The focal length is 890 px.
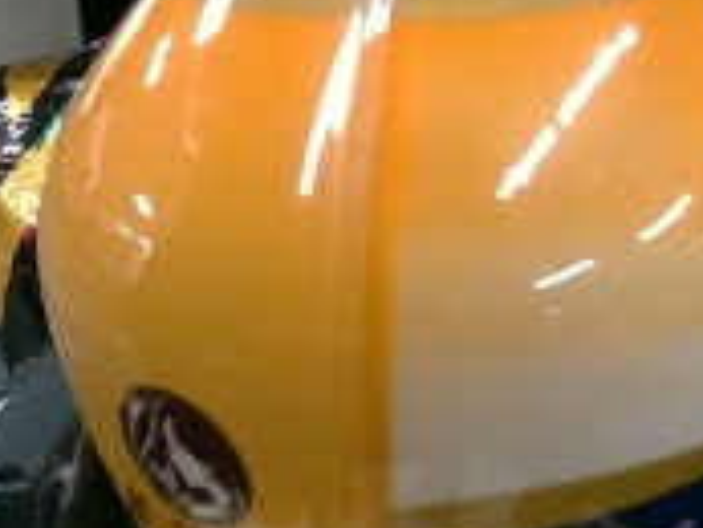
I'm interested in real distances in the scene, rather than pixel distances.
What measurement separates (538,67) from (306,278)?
20mm

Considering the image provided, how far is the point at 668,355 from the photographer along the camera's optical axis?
0.057m

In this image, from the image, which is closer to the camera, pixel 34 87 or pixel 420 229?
pixel 420 229

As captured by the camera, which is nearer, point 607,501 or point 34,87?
point 607,501

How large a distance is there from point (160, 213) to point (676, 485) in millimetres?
41

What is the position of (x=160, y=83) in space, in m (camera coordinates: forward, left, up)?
(0.061, 0.013, 0.012)

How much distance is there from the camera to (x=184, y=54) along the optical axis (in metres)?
0.061

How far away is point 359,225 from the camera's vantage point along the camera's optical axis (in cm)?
5.4

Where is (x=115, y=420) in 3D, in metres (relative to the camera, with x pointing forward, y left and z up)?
(0.062, 0.017, -0.011)

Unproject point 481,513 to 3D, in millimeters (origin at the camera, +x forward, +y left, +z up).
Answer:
(58, -9, -17)

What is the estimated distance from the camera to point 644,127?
58 mm

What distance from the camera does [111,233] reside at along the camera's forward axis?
59 mm

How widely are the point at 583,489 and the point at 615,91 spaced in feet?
0.086

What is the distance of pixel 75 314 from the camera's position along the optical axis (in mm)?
63

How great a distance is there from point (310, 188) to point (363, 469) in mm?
18

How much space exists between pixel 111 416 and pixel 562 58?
0.129 feet

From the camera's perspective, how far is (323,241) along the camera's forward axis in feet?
0.177

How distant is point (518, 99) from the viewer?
0.057 metres

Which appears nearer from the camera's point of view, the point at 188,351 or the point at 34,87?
the point at 188,351

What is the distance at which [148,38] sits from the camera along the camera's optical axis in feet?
0.213

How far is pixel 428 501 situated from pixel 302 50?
30 mm
